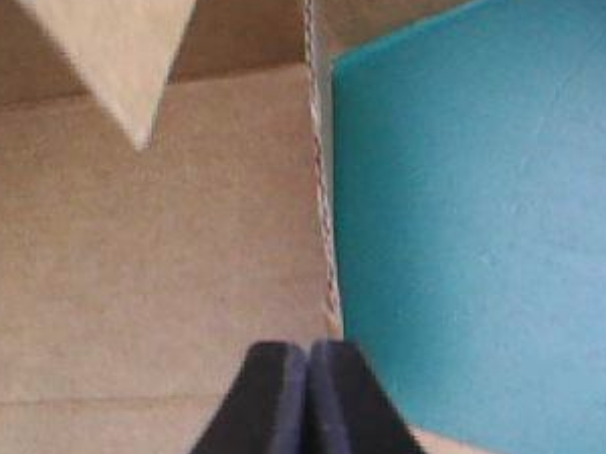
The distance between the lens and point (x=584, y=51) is 289 mm.
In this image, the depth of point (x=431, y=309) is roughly 284 mm.
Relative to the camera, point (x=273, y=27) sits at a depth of 300 mm.
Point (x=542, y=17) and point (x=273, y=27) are 80 mm apart.
